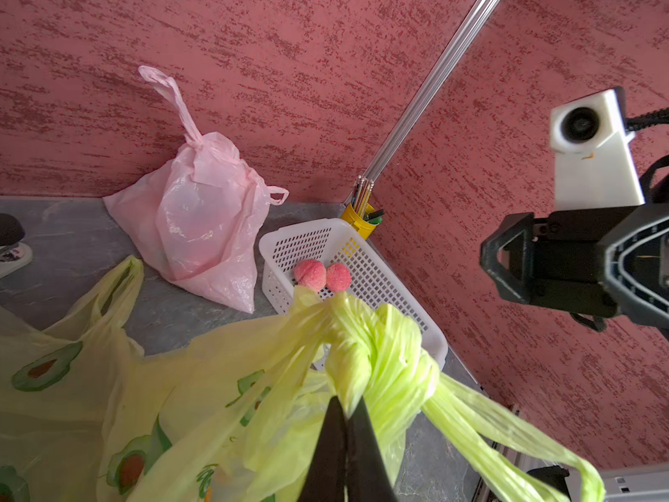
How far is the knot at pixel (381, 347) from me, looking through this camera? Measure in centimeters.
approximately 10.0 cm
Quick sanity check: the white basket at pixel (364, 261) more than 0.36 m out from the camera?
yes
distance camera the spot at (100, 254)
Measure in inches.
approximately 16.8 in
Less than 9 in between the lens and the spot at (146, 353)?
no
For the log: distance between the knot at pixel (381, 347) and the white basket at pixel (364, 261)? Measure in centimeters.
approximately 53.7 cm
